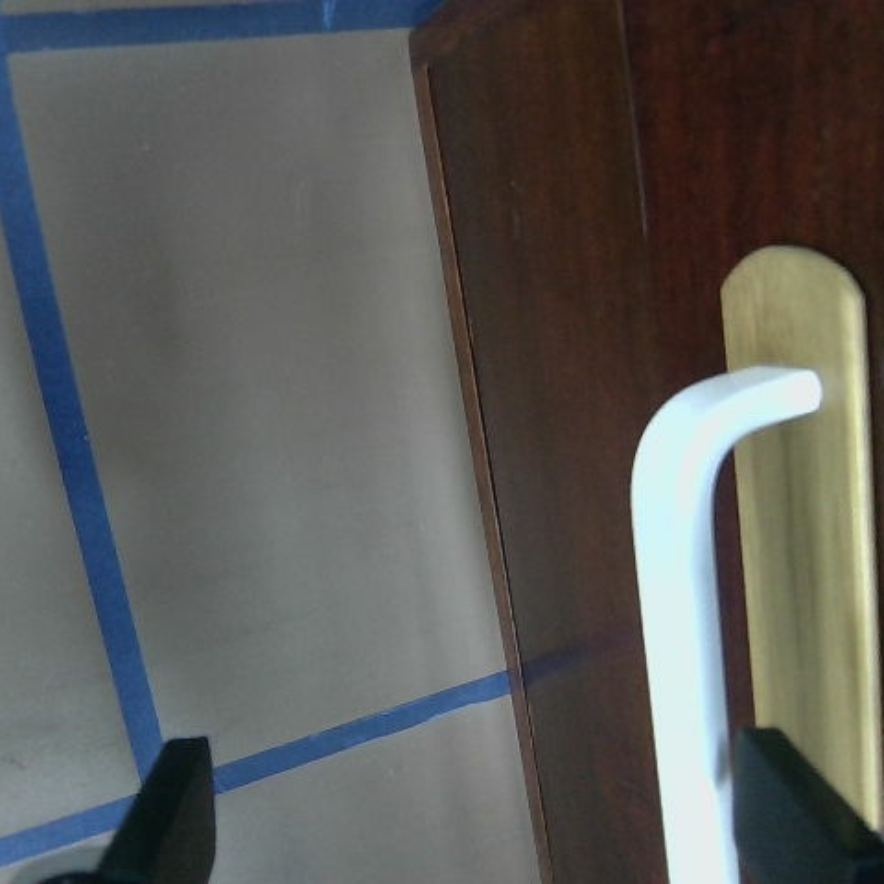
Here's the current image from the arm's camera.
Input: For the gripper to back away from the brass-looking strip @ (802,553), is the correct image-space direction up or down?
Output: Down
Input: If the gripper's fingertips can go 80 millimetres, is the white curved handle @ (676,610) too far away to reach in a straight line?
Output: No
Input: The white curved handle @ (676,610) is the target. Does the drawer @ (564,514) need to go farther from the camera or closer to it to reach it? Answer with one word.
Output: Closer
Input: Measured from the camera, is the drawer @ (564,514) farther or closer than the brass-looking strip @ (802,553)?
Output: Farther
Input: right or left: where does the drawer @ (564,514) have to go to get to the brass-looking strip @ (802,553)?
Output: Right
